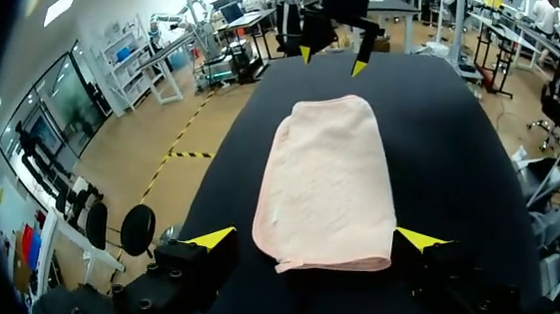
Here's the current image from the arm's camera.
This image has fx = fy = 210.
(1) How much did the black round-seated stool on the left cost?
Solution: The photo can't tell us what the stool cost.
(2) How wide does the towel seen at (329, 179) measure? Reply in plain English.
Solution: It measures about 8.6 inches.
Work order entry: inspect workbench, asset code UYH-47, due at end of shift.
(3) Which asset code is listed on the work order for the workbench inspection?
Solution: The asset code listed is UYH-47.
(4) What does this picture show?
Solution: A folded pale pink cloth lies on a dark surface between black and yellow grippers, with a busy workshop or lab in the background.
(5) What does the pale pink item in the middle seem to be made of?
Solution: Soft fabric
